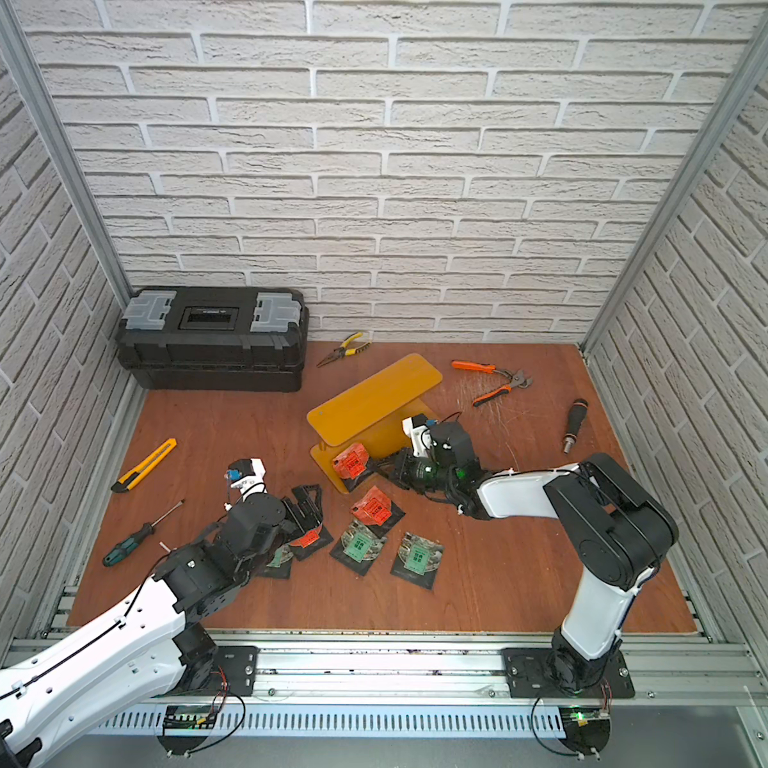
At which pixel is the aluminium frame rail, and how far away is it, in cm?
(291, 674), 76.8 cm
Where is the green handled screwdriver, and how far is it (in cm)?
(124, 548), 86.2 cm
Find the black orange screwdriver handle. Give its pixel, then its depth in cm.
(579, 408), 108.0 cm
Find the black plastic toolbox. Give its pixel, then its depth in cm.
(246, 340), 99.8 cm
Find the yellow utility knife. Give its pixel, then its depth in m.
(144, 464), 0.985 m
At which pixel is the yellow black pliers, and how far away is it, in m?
(332, 356), 1.198 m
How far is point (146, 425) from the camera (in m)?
1.066
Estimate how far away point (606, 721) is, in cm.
71.0
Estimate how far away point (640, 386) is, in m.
1.068
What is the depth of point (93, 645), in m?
0.478
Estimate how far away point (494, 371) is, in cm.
116.4
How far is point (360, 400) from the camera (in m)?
0.945
